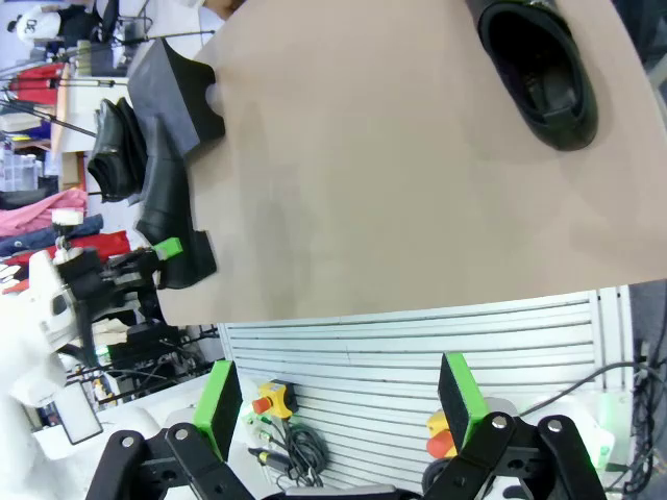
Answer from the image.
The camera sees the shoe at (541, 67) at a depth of 29.5 cm.
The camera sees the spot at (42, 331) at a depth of 35.2 cm.
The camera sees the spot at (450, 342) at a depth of 59.3 cm.
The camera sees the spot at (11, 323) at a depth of 32.9 cm.
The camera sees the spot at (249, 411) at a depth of 92.7 cm.
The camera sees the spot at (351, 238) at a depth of 52.2 cm.
